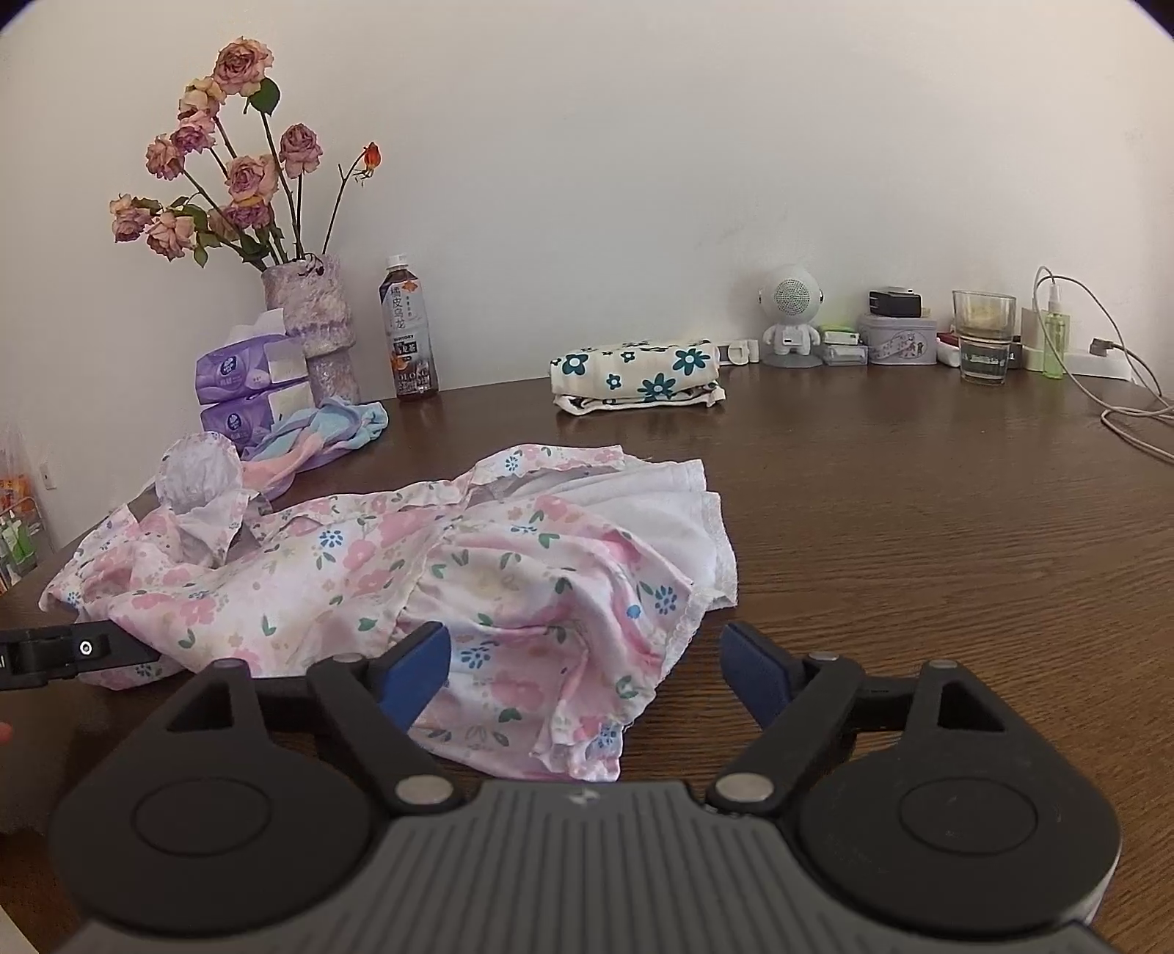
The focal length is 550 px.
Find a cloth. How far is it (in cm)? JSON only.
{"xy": [633, 372], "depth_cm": 52.4}
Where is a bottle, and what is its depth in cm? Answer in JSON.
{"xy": [405, 319], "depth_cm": 70.4}
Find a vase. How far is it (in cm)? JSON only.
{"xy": [307, 286], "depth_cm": 65.7}
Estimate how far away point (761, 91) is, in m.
0.575
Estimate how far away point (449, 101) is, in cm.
62.9
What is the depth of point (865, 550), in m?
0.246
